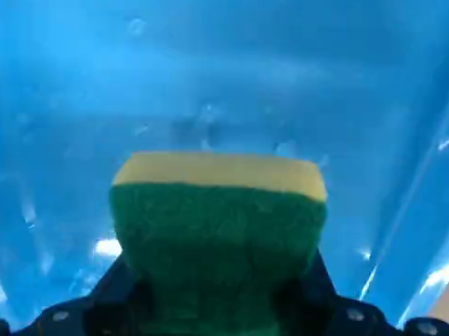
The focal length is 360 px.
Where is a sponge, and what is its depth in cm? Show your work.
Position in the image: (217, 230)
Endpoints: (123, 257), (309, 263)
Size in pixels = sqrt((309 - 123)**2 + (263 - 257)**2) = 186 px
Actual size ~ 5.8 cm
Depth = focal length * actual size / size in pixels = 360 * 5.8 / 186 = 11.2 cm
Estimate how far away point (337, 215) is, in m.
0.209
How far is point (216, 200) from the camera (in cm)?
10.2
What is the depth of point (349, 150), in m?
0.185
